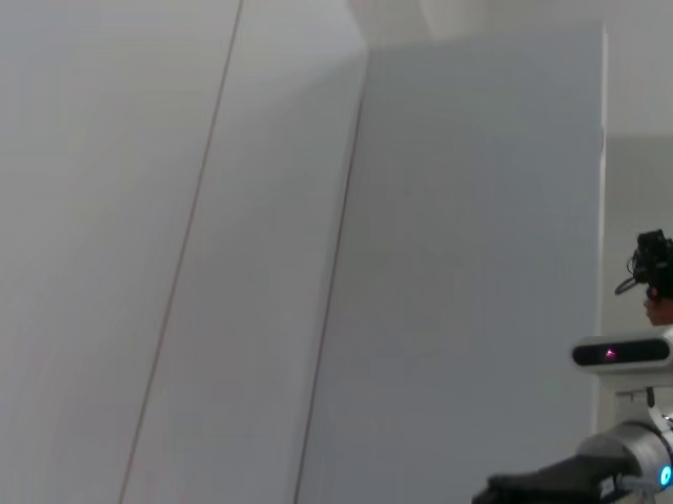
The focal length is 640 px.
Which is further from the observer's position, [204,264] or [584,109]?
[584,109]

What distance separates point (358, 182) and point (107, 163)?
55.2cm

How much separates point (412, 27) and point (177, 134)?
104.2cm

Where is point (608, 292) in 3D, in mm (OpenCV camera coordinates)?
(791, 106, 1837)

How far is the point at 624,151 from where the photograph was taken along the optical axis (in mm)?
1963

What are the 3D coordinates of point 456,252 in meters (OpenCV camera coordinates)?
(0.185, -0.004, 0.936)

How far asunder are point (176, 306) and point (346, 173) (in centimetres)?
48.2

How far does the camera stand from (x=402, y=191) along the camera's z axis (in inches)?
39.40

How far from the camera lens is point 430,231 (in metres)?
0.961

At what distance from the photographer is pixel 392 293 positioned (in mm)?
949

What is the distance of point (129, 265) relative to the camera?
1.842 ft

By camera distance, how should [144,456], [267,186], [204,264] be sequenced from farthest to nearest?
[267,186] > [204,264] > [144,456]

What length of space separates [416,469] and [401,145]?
0.495 meters

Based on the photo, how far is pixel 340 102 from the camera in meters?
1.008

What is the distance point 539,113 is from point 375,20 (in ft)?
1.449

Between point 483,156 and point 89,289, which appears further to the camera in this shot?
point 483,156

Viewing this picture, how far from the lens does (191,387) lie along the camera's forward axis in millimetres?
654

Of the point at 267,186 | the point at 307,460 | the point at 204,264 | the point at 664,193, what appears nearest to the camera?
the point at 204,264

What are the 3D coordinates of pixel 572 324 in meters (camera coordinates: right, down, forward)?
(0.318, 0.092, 0.847)

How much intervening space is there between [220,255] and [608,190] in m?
1.580

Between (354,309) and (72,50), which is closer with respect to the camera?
(72,50)

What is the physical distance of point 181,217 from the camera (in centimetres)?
63.0

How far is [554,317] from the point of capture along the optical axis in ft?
2.813
